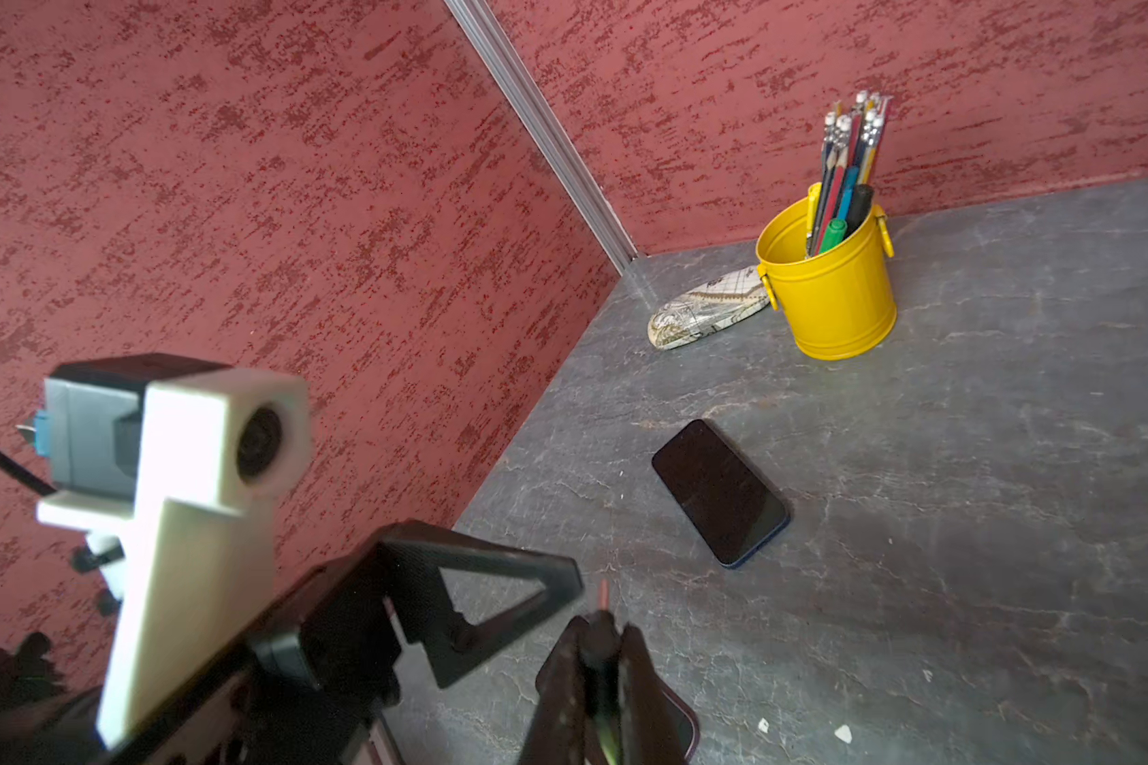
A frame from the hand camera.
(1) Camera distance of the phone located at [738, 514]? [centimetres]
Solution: approx. 39.6 centimetres
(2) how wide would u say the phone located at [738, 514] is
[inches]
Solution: approx. 2.7 inches
